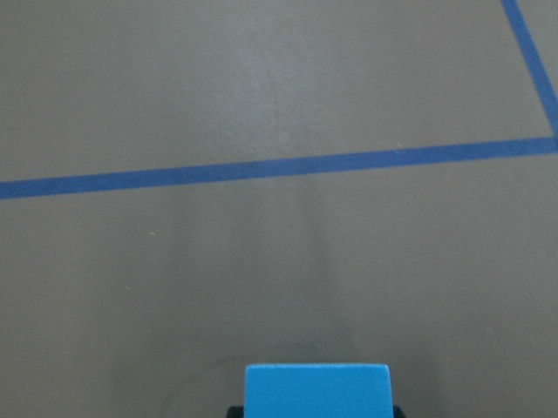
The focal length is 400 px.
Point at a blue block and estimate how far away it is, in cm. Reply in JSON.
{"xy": [282, 391], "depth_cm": 13.9}
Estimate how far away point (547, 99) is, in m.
0.24
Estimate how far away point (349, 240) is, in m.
0.21
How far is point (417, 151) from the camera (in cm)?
22.6
